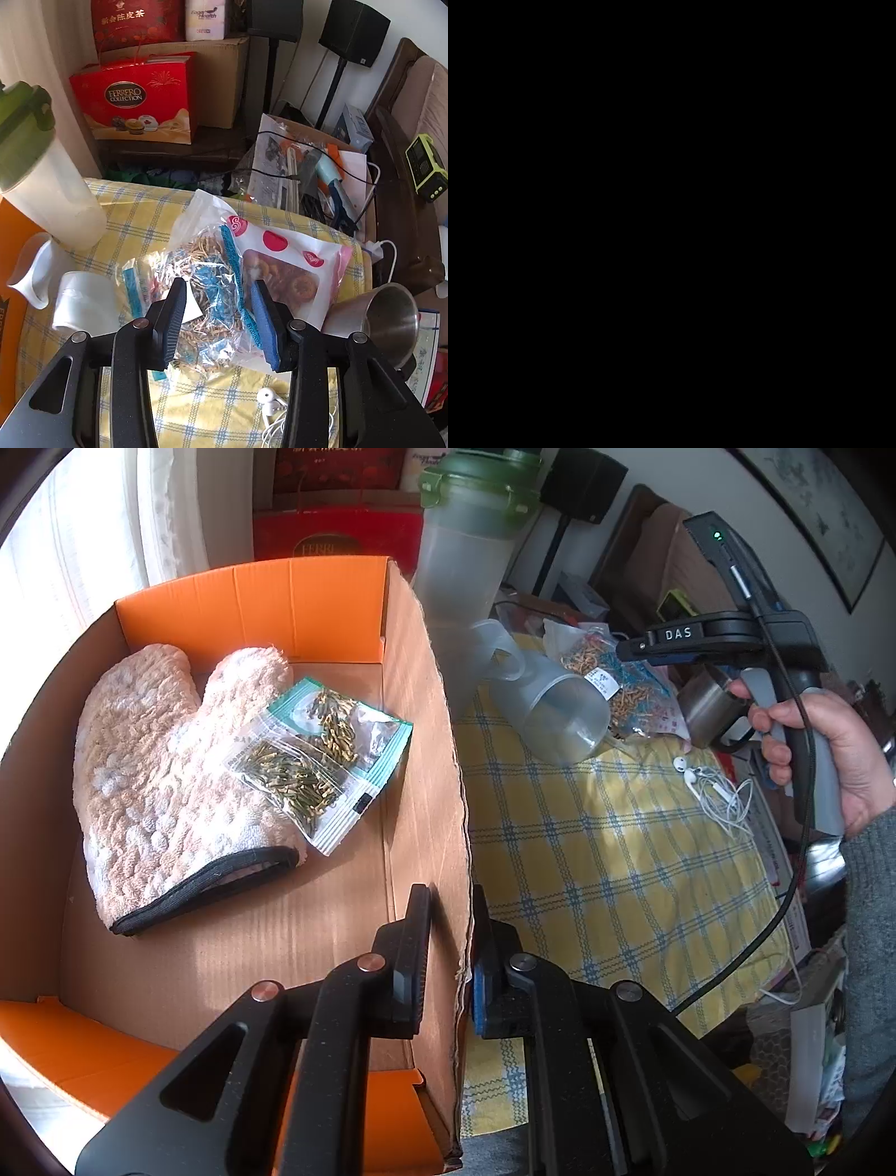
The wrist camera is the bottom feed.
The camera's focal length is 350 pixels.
### From the camera, how far is point (576, 536)?
Options: 19.0 inches | 29.2 inches
29.2 inches

### From the camera, how far is point (183, 973)?
Options: 2.7 inches | 5.7 inches
5.7 inches

### From the camera, how far is point (684, 1015)?
Options: 3.9 inches | 16.4 inches | 8.0 inches
8.0 inches

### From the camera, how far is point (310, 961)?
Options: 6.6 inches | 3.5 inches | 1.8 inches | 12.6 inches
6.6 inches

### From the camera, how far is point (561, 579)?
Options: 34.4 inches | 18.6 inches | 63.7 inches
34.4 inches

